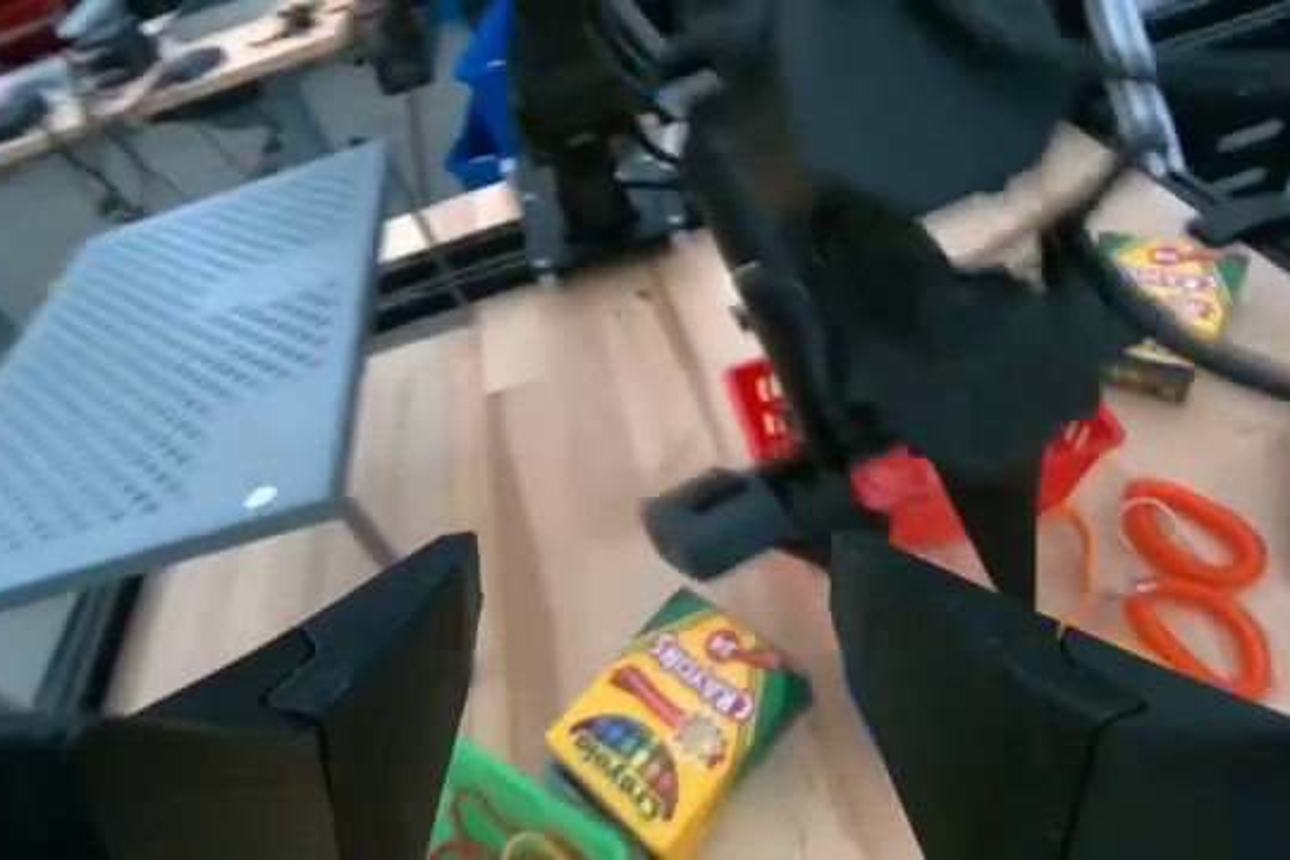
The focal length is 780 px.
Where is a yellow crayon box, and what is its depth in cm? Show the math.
Location: (682, 715)
Endpoints: (605, 671), (738, 775)
Span in the image = sqrt((738 - 605)^2 + (775 - 671)^2) = 169 px
Real span ≈ 7.2 cm
Distance = focal length * real span / span in the image = 780 * 7.2 / 169 = 33.2 cm
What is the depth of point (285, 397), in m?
0.343
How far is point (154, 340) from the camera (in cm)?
41.4
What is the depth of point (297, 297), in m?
0.401
